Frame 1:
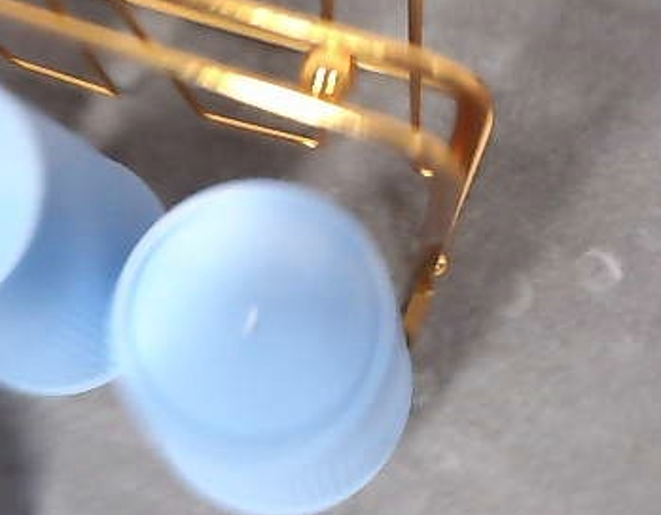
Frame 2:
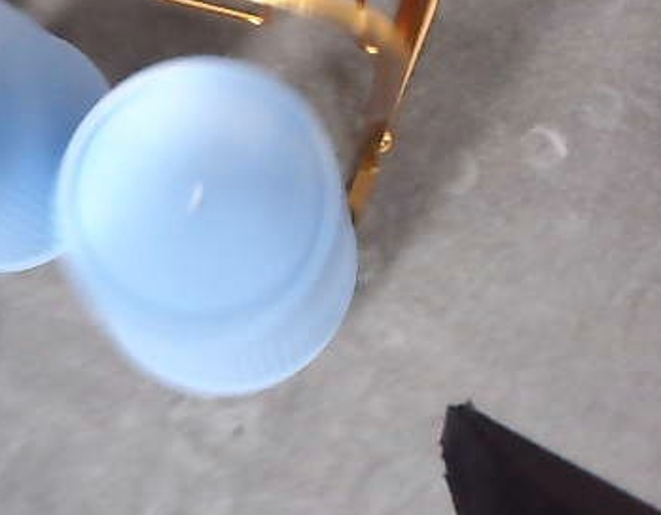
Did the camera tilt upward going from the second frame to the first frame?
yes
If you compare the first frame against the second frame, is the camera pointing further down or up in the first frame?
up
